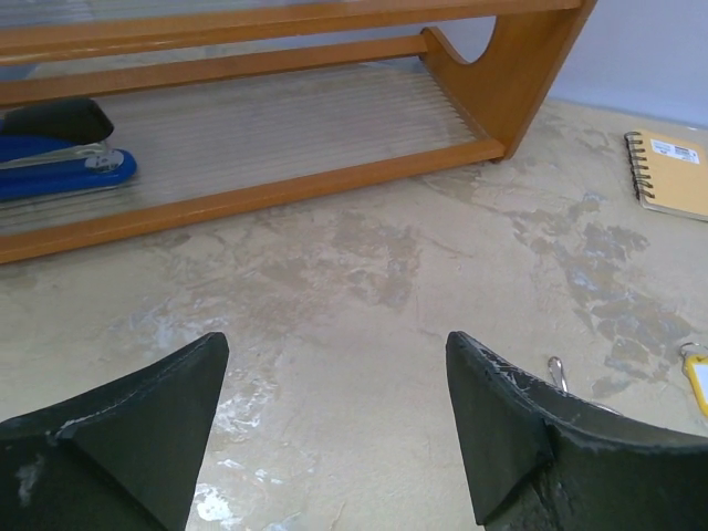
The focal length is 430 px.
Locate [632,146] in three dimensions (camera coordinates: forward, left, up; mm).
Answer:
(442, -283, 127)

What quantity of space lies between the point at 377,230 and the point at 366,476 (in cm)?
18.7

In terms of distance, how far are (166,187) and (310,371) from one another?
0.655 ft

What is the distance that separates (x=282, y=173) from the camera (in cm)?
38.1

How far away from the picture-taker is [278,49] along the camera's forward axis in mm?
451

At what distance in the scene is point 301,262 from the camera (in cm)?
33.6

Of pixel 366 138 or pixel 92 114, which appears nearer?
pixel 92 114

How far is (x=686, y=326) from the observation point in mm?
343

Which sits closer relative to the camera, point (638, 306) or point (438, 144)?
point (638, 306)

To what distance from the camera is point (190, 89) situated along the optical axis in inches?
16.72

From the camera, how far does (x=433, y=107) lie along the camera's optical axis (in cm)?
44.9

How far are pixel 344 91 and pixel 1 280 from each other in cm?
34.1

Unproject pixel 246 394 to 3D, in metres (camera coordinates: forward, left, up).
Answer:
(0.279, 0.074, -0.081)

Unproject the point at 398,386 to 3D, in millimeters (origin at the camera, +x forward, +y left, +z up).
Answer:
(293, -27, -80)

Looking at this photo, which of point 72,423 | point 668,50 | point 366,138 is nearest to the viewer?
point 72,423

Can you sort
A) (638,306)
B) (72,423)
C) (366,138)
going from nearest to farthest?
1. (72,423)
2. (638,306)
3. (366,138)

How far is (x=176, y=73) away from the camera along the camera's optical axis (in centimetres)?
41.7

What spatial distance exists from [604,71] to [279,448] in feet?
1.71

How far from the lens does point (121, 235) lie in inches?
12.38

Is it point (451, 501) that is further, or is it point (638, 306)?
point (638, 306)

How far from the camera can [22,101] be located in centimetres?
36.8

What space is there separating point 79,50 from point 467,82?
33.3 cm

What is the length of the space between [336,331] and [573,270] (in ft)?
0.68
